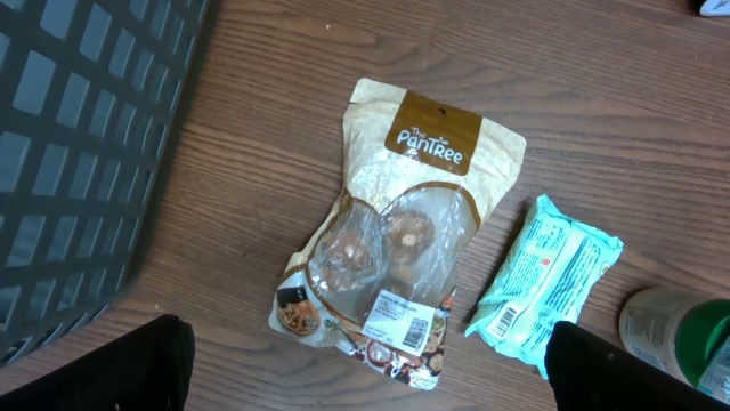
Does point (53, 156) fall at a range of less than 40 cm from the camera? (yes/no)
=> yes
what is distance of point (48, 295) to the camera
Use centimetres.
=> about 20.2 cm
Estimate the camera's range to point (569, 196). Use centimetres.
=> about 31.8 cm
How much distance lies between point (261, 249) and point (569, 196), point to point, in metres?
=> about 0.270 m
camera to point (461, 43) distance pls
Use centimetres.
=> about 32.9 cm
